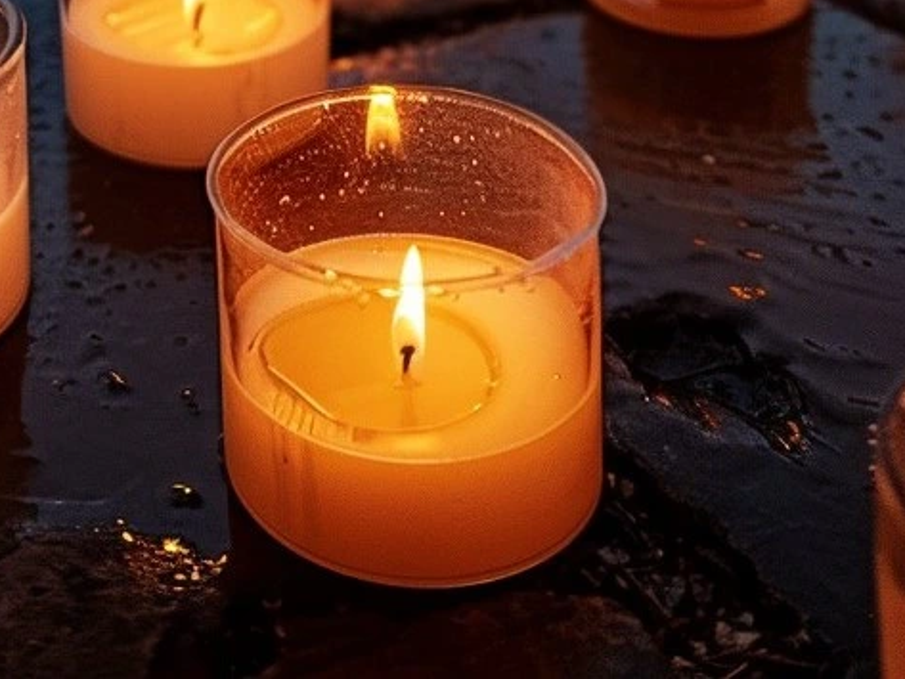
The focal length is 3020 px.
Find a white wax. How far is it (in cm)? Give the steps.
Position in the image: (448, 450)
Endpoints: (226, 377), (601, 461)
Size in pixels = sqrt((601 - 226)^2 + (461 - 377)^2) = 384 px
True size: about 6.2 cm
Distance = focal length * true size / size in pixels = 3020 * 6.2 / 384 = 48.8 cm
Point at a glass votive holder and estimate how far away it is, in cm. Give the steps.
Position in the image: (410, 331)
Endpoints: (379, 87), (444, 584)
Size in pixels = sqrt((444 - 379)^2 + (584 - 87)^2) = 501 px
True size: about 8.2 cm
Distance = focal length * true size / size in pixels = 3020 * 8.2 / 501 = 49.4 cm
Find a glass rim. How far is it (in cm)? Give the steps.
Position in the image: (429, 282)
Endpoints: (207, 182), (605, 197)
Size in pixels = sqrt((605 - 207)^2 + (197 - 182)^2) = 398 px
True size: about 6.5 cm
Distance = focal length * true size / size in pixels = 3020 * 6.5 / 398 = 49.3 cm
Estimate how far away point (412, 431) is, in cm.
48.2
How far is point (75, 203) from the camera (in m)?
0.604
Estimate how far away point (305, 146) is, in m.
0.525
